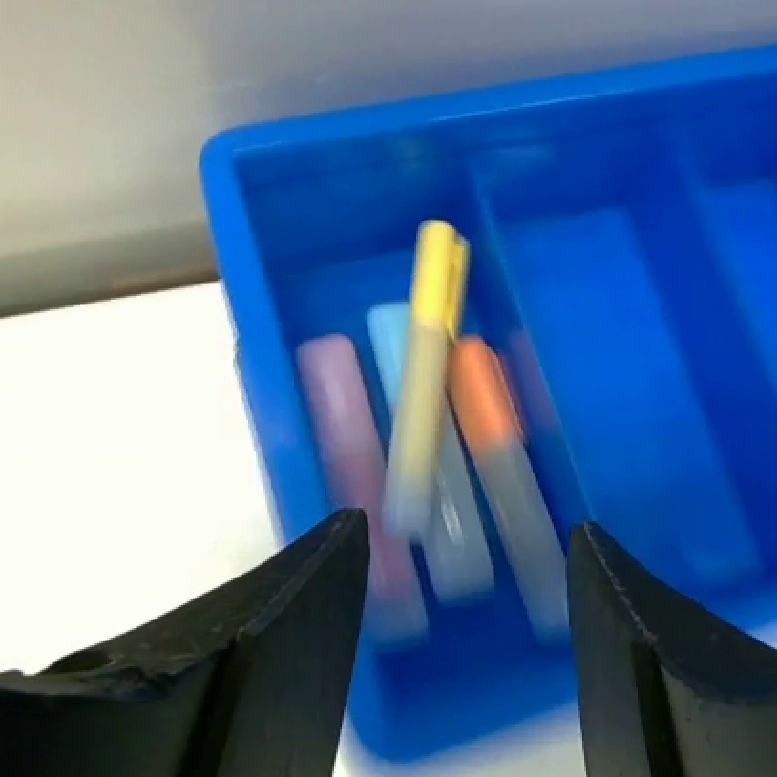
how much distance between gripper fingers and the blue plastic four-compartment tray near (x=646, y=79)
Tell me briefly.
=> I estimate 8.0 inches.
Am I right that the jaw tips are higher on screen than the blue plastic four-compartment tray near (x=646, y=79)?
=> No.
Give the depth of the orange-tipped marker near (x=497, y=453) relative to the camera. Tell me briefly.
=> The camera is 10.5 inches from the orange-tipped marker near (x=497, y=453).
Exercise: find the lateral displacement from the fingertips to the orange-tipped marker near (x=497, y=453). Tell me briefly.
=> For the orange-tipped marker near (x=497, y=453): 0.3 inches to the right.
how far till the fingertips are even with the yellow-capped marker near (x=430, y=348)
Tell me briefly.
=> 4.5 inches in the pointing direction.
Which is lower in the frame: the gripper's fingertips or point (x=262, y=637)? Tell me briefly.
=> Point (x=262, y=637) is lower in the frame.
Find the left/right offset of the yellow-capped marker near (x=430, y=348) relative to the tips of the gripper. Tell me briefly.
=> Estimate: 0.7 inches to the left.
